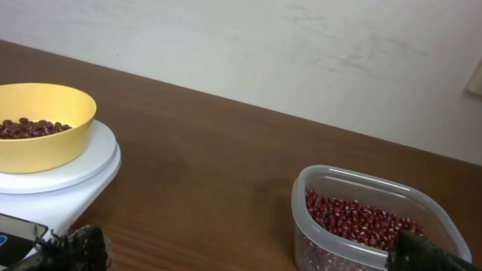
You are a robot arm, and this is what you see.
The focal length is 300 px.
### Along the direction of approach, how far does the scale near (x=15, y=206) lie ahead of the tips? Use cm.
14.0 centimeters

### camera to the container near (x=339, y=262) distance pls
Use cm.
26.3 centimeters

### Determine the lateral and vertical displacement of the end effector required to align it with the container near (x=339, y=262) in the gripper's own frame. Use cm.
Right: 7.7 centimeters; down: 14.1 centimeters

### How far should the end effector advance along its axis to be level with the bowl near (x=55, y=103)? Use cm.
25.4 centimeters

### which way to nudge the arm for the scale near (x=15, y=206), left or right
Left

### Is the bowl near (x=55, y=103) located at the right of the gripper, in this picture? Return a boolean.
False

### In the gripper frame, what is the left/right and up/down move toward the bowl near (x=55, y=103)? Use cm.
Left: 22.8 centimeters; down: 4.0 centimeters

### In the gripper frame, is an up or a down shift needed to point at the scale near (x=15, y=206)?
Down

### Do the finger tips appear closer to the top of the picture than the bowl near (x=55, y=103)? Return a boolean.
False

